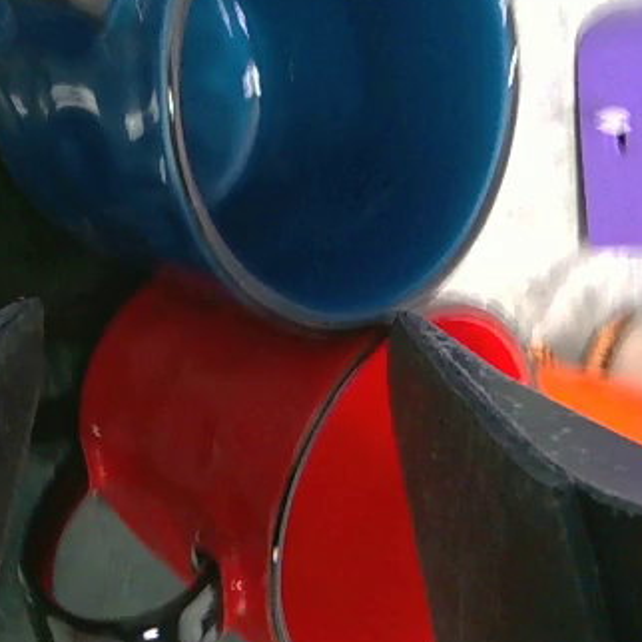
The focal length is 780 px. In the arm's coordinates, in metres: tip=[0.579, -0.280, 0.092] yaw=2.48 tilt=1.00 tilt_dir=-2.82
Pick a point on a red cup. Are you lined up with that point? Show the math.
Red cup: at (236, 435)
Going straight down, the gripper lands at: (213, 322)
Offset right in the picture: about 0.004 m
Offset up in the picture: about -0.023 m
Picture right, in the arm's axes = (cos(yaw), sin(yaw)) = (cos(2.48), sin(2.48)) = (-0.789, 0.614)
Picture up, in the arm's axes = (-sin(yaw), cos(yaw)) = (-0.614, -0.789)
Move = offset right * picture right + offset up * picture up = 0.004 * (-0.789, 0.614) + (-0.023) * (-0.614, -0.789) = (0.011, 0.021) m
New position = tip + move = (0.579, -0.280) + (0.011, 0.021) = (0.590, -0.259) m
Length of the move = sqrt(0.011^2 + 0.021^2) = 0.024 m
Lined up (within 0.02 m)? 0.024 >= 0.02, so no
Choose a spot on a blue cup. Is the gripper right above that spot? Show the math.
Blue cup: at (254, 64)
Going straight down, the gripper lands at: (213, 322)
Offset right in the picture: about 0.050 m
Offset up in the picture: about 0.056 m
Picture right, in the arm's axes = (cos(yaw), sin(yaw)) = (cos(2.48), sin(2.48)) = (-0.789, 0.614)
Picture up, in the arm's axes = (-sin(yaw), cos(yaw)) = (-0.614, -0.789)
Move = offset right * picture right + offset up * picture up = 0.050 * (-0.789, 0.614) + 0.056 * (-0.614, -0.789) = (-0.074, -0.013) m
New position = tip + move = (0.579, -0.280) + (-0.074, -0.013) = (0.505, -0.293) m
Length of the move = sqrt((-0.074)^2 + (-0.013)^2) = 0.075 m
Lined up (within 0.02 m)? 0.075 >= 0.02, so no
